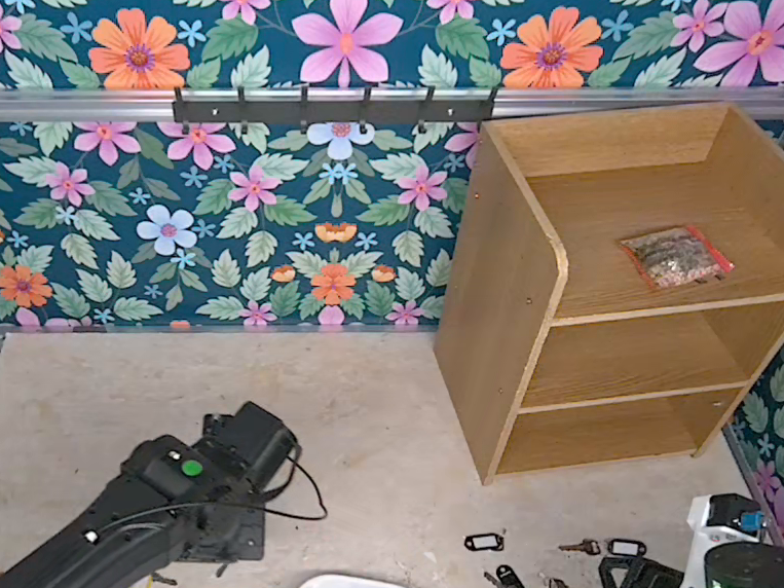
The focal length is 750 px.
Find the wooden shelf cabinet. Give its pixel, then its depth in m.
(549, 337), 0.814 m
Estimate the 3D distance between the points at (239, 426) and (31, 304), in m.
0.722
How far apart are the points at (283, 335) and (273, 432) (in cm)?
59.5
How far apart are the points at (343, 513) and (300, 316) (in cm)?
37.6
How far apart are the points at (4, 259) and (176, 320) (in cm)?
28.1
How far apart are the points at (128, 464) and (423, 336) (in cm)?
74.9
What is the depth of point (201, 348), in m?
1.214
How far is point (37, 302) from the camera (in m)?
1.227
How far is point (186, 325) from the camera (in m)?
1.262
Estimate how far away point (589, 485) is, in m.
1.042
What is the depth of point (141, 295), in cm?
121.5
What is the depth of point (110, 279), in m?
1.191
